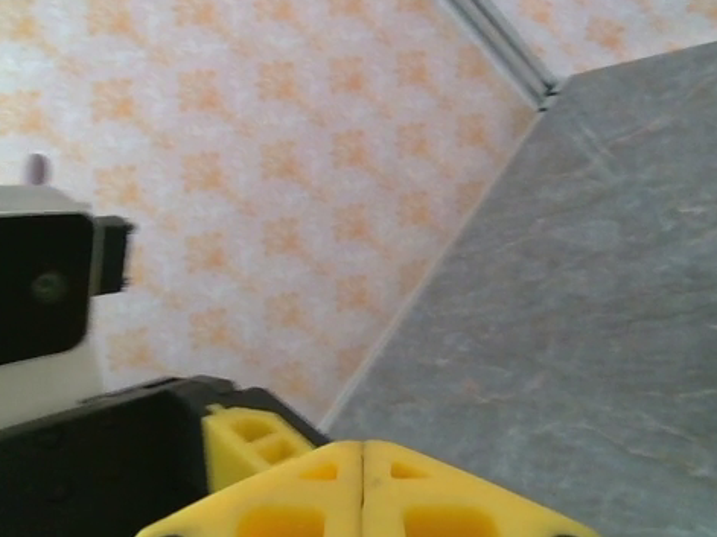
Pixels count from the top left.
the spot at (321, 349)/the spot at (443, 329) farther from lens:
the spot at (321, 349)
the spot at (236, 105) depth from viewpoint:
70 cm
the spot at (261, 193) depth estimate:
73 cm
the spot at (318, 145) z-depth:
75 cm
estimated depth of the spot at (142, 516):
18 cm
